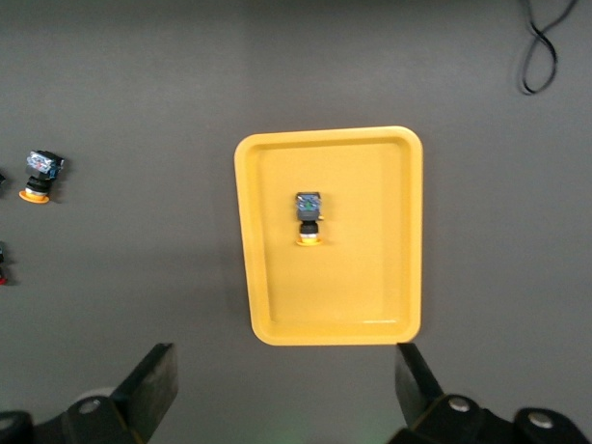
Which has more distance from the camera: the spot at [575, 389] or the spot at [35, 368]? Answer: The spot at [35, 368].
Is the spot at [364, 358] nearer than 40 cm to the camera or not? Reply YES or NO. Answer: NO.
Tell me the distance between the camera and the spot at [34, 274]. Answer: Approx. 65.8 cm.
